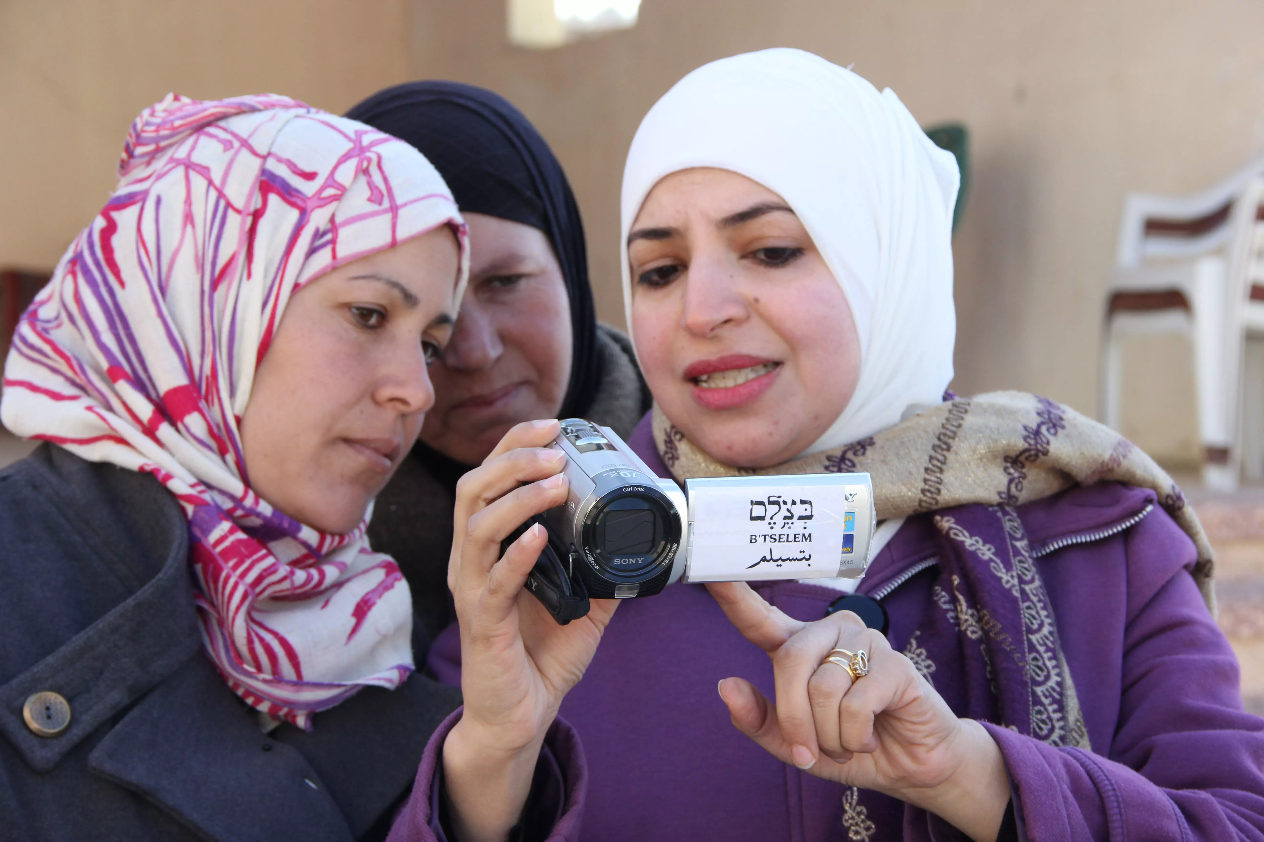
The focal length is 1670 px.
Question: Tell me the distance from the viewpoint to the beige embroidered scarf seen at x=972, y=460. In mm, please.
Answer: 1046

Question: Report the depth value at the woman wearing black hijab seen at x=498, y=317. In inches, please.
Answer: 52.6

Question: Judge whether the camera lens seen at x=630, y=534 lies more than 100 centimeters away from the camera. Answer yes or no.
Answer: no

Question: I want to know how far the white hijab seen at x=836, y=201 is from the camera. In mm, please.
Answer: 1052

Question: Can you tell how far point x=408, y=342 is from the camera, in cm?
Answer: 113.7

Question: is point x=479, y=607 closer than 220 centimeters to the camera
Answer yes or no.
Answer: yes

